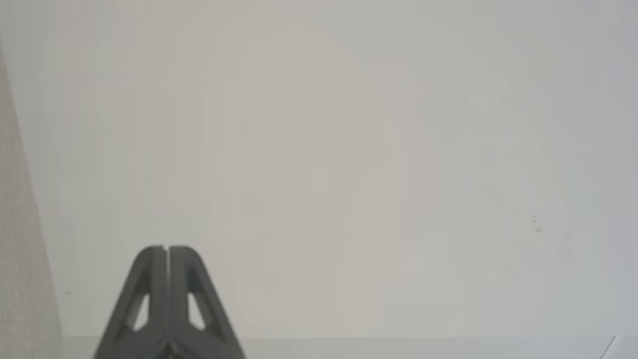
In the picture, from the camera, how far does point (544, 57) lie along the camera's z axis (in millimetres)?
542

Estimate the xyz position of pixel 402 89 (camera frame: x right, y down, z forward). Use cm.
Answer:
(7.7, -8.6, 53.7)

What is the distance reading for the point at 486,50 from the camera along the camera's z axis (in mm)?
529

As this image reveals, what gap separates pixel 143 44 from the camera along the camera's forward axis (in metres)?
0.47

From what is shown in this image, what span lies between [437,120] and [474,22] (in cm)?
9.6

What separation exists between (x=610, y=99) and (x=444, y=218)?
0.19 meters

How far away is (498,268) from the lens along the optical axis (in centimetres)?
68.9

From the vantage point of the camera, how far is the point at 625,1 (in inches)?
20.68

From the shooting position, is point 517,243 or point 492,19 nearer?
point 492,19

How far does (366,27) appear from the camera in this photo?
1.641 feet

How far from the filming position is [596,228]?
672mm

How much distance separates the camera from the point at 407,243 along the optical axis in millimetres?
645

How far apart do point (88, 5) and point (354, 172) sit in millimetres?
320

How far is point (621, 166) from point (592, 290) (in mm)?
183

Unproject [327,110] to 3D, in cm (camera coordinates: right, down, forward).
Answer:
(0.8, -6.9, 54.0)

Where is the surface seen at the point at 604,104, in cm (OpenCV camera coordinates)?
(26.9, -7.2, 58.2)

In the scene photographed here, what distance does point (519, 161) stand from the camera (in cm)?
60.2

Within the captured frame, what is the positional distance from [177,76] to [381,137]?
0.22 m

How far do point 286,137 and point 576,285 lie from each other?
0.42 m

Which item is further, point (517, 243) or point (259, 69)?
point (517, 243)
